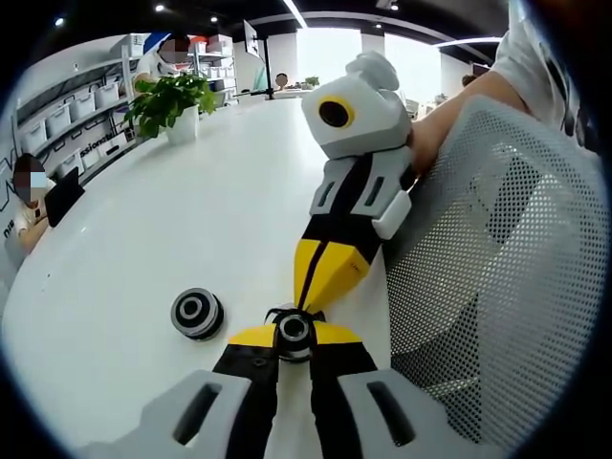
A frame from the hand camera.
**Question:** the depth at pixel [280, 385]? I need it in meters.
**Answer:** 0.11 meters

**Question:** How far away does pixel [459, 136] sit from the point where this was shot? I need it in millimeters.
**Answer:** 130 millimeters

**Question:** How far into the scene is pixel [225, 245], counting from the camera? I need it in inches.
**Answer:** 8 inches

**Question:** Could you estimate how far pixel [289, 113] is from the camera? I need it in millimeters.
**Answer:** 796 millimeters

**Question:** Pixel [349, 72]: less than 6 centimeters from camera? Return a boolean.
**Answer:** false

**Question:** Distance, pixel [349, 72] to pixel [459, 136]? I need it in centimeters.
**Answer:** 11 centimeters

